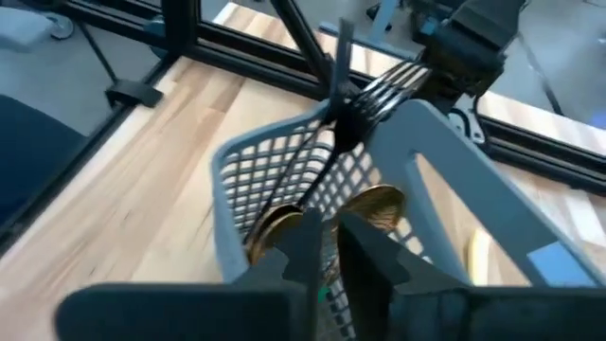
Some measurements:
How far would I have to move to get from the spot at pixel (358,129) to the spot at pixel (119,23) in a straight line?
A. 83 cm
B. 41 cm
B
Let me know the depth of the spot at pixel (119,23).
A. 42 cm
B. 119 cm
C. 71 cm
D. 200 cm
A
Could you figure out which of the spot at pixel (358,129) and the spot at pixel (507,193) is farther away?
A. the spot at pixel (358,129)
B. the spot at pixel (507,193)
A
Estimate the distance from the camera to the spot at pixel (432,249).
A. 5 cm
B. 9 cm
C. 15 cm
C
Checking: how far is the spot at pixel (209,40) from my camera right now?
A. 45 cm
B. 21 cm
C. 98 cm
A
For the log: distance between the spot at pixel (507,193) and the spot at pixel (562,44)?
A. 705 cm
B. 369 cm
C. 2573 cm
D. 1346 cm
B
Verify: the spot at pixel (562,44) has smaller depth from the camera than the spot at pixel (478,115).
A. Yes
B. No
B
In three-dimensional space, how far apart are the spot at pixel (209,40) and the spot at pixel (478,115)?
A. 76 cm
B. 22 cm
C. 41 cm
C
